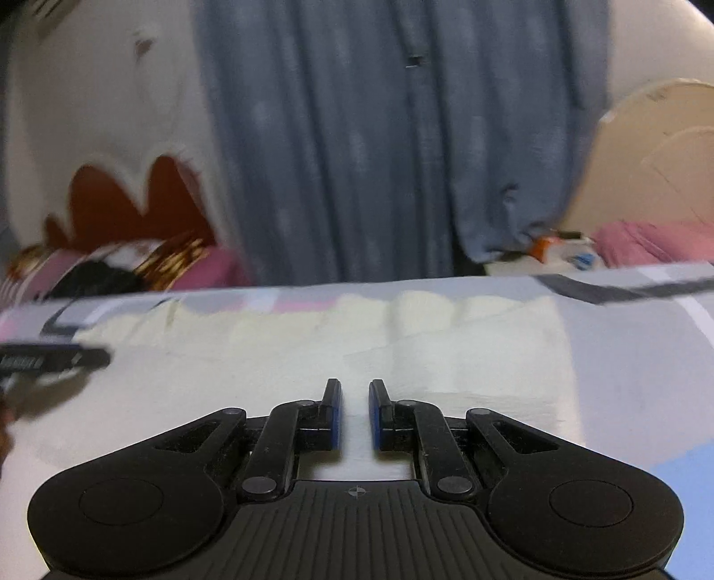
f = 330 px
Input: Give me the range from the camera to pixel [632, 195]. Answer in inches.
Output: 32.3 in
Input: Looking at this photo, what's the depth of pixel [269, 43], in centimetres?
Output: 74.9 cm
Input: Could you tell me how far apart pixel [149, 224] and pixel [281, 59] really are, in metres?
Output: 0.874 m
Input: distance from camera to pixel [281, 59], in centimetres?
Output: 77.5 cm
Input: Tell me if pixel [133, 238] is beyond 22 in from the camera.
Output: Yes
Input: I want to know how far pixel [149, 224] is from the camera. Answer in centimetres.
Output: 118.7 cm
